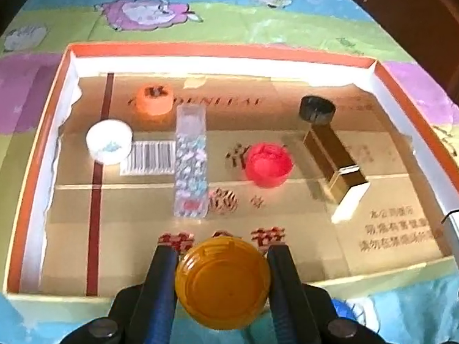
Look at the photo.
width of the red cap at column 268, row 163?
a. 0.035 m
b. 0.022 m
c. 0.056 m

a.

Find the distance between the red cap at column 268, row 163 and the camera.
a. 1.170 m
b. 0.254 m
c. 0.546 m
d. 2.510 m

b.

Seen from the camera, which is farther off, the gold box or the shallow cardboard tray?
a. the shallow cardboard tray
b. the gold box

b.

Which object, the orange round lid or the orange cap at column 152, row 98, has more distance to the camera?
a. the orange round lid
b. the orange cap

b.

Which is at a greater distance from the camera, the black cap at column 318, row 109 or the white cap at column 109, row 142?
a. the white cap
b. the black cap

b.

